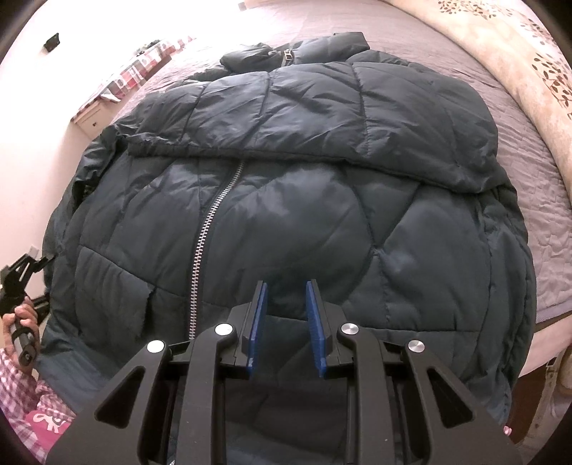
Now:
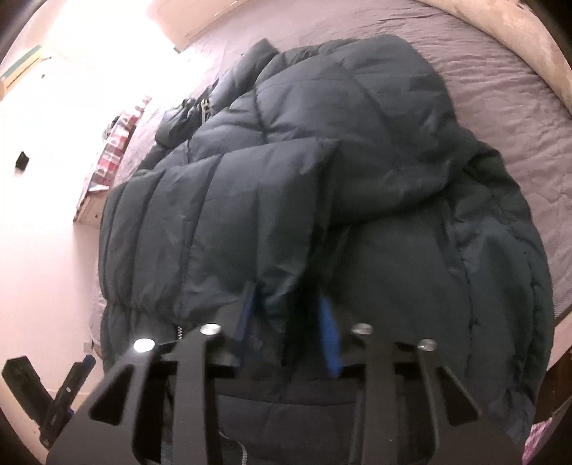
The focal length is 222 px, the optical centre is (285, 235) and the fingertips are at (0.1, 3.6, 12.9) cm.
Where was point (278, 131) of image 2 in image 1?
[375, 98]
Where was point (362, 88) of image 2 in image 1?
[442, 106]
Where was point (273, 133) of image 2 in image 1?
[369, 97]
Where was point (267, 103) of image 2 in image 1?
[366, 76]
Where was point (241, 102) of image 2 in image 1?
[338, 65]
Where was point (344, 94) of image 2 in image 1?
[431, 102]
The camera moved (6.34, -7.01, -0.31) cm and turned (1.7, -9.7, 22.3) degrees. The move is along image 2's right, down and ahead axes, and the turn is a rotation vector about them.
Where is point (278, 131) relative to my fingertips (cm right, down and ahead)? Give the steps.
Same point in image 1: (375, 98)
Lens distortion: too large to triangulate
Estimated depth ≈ 16.2 cm
Right of the camera ≈ -0.5 cm
Down from the camera ≈ -8.2 cm
From the fingertips = (right, down, depth) − fingertips = (-0.5, -8.2, 16.2) − (0.1, 3.6, 12.9) = (-0.6, -11.8, 3.3) cm
Between the fingers? no
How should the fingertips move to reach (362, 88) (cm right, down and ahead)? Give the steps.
Same point in image 1: (442, 106)
Lens distortion: too large to triangulate
Estimated depth ≈ 13.6 cm
Right of the camera ≈ 6.0 cm
Down from the camera ≈ -11.4 cm
From the fingertips = (right, down, depth) − fingertips = (6.0, -11.4, 13.6) − (0.1, 3.6, 12.9) = (5.9, -15.0, 0.7) cm
Between the fingers? no
